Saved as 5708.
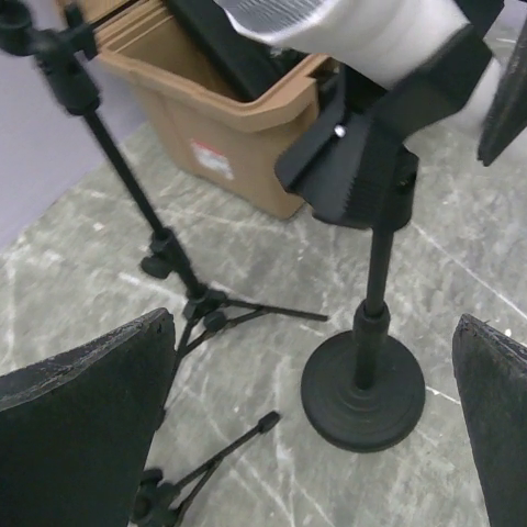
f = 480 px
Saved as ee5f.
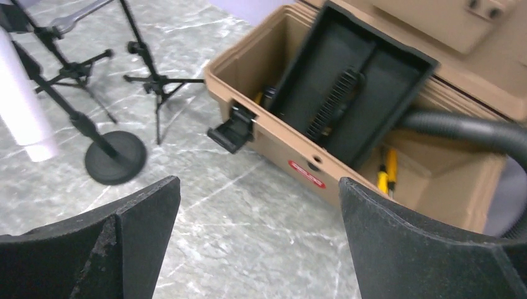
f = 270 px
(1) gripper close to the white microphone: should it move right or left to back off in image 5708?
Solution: left
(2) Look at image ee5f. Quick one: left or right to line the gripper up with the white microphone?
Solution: left
